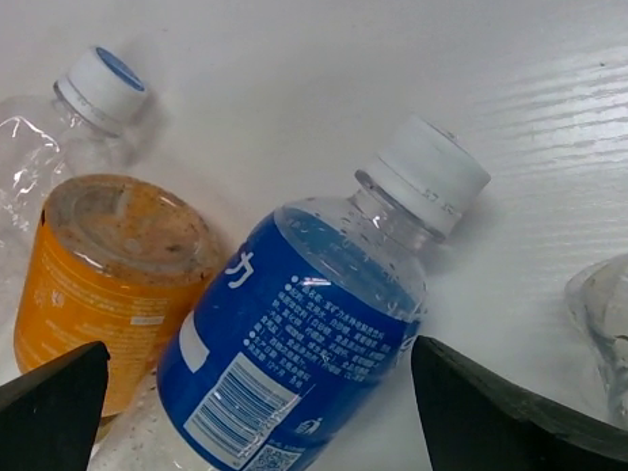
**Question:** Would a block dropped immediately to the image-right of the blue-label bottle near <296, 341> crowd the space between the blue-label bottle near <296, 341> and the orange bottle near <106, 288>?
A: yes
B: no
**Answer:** B

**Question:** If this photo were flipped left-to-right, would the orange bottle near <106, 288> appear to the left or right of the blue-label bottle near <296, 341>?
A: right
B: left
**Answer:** A

